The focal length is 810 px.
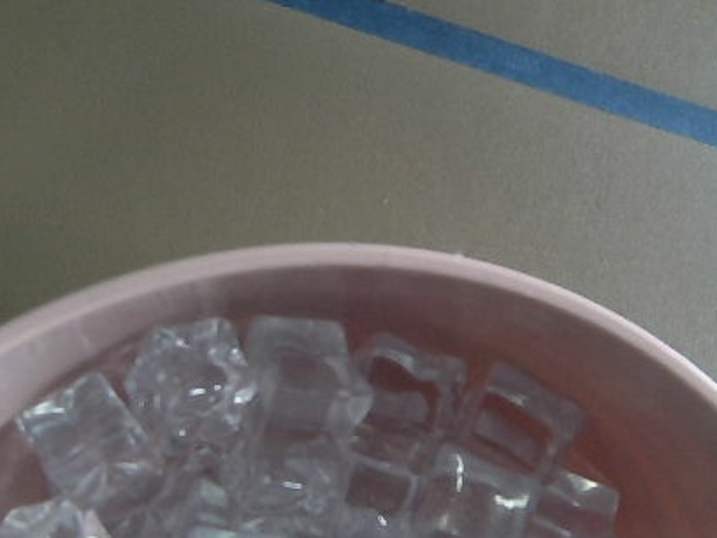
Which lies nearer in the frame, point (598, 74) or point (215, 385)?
point (215, 385)

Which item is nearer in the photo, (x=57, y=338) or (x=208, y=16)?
(x=57, y=338)

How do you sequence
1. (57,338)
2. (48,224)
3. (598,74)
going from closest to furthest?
1. (57,338)
2. (48,224)
3. (598,74)

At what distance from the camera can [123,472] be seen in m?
0.165

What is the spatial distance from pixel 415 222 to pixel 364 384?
66mm

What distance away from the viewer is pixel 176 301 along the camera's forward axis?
0.137m

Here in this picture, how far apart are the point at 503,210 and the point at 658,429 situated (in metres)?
0.087

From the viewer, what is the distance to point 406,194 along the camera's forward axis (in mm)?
224

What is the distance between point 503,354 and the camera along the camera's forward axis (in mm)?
169

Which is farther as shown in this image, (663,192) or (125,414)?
(663,192)

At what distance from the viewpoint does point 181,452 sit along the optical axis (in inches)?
6.53

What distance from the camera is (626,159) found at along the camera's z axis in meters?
0.232

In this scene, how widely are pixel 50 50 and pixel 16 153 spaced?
0.092 ft

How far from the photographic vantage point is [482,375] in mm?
178

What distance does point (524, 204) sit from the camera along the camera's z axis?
0.228 metres

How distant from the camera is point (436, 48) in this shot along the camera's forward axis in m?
0.225

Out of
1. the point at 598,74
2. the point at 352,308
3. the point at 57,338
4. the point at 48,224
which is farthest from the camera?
the point at 598,74

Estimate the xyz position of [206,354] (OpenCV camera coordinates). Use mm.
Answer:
(-30, 17, 162)

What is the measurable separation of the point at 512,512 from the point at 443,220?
8.5 centimetres

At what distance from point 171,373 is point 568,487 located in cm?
9.1

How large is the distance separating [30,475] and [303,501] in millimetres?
55

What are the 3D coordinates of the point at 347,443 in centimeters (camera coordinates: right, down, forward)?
(-0.2, 3.7, 17.0)

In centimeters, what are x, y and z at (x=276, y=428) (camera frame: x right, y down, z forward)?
(-1.7, 3.3, 16.8)
